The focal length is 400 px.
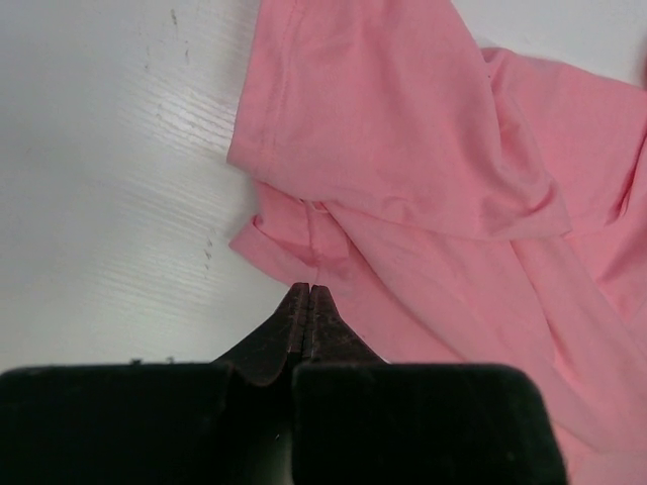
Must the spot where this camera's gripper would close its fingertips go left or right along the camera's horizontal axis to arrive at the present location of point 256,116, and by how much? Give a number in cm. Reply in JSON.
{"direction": "left", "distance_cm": 3.1}

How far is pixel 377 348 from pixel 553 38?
0.754 ft

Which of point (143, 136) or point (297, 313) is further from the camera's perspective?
point (143, 136)

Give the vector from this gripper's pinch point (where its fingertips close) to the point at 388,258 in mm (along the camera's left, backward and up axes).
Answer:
(-45, -99, 10)

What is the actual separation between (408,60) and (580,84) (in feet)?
0.381

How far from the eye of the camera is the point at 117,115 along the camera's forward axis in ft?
0.715

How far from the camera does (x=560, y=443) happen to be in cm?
31.7

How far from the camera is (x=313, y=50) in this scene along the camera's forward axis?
22.0 cm

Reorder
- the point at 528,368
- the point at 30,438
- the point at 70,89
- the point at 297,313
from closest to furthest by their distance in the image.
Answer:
the point at 30,438 < the point at 297,313 < the point at 70,89 < the point at 528,368

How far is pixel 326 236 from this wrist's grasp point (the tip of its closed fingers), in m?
0.100

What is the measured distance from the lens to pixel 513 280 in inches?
10.72

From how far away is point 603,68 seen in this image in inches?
10.09

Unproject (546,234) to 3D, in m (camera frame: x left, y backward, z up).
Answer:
(-0.142, -0.254, 0.009)

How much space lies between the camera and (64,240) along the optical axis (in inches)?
8.93

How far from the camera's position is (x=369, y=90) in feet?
0.767

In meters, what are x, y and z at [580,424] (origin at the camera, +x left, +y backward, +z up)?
(-0.204, -0.313, -0.142)

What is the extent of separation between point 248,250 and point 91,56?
13.3 centimetres

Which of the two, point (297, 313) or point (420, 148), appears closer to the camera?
point (297, 313)

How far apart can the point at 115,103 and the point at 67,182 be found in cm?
5.2

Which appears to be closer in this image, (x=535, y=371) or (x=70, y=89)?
(x=70, y=89)

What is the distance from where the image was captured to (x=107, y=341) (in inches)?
9.57

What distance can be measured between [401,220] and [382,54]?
9.9 cm

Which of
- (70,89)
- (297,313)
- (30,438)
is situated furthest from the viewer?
(70,89)

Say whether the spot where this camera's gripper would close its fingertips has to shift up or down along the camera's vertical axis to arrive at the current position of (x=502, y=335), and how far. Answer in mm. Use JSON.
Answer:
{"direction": "down", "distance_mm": 47}

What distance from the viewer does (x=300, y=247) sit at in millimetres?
240

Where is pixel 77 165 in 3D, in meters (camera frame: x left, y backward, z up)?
(0.140, -0.220, 0.047)

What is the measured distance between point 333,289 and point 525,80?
0.177 metres
